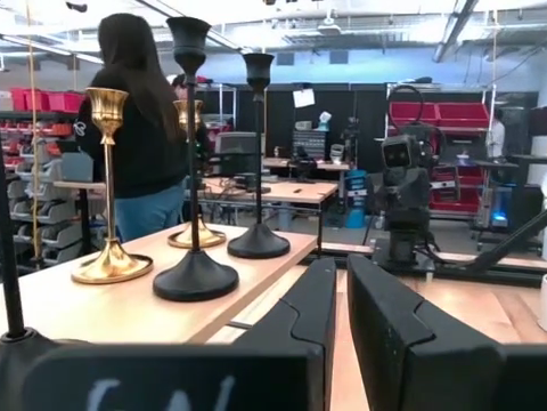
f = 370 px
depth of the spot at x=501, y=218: 4.0 metres
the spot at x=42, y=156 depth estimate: 2.6 metres
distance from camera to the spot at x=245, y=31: 4.8 metres
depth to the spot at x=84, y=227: 2.9 metres
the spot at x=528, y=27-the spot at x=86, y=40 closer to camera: The spot at x=528, y=27
